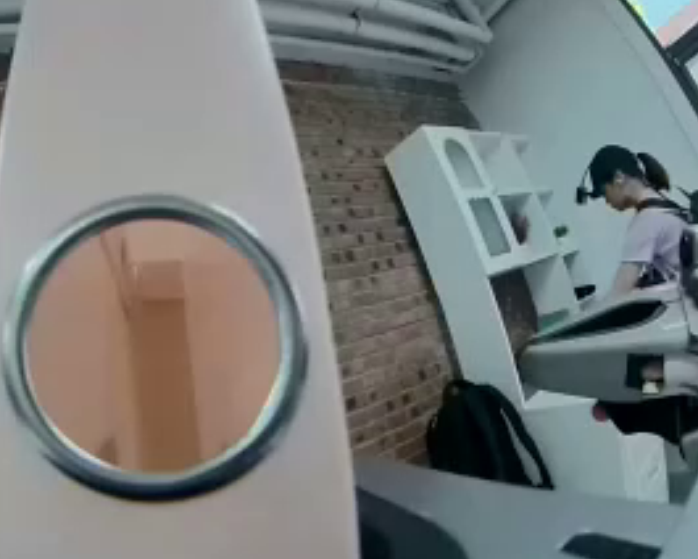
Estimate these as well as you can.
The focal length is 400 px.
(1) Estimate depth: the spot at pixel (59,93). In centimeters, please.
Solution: 6.7 centimeters
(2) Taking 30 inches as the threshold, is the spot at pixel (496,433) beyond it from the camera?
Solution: yes
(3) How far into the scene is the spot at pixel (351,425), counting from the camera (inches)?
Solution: 57.1 inches
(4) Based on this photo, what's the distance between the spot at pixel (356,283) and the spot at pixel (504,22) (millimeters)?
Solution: 2271 millimeters
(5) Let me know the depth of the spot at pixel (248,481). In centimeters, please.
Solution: 6.5 centimeters
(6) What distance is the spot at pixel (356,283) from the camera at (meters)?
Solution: 1.668 meters
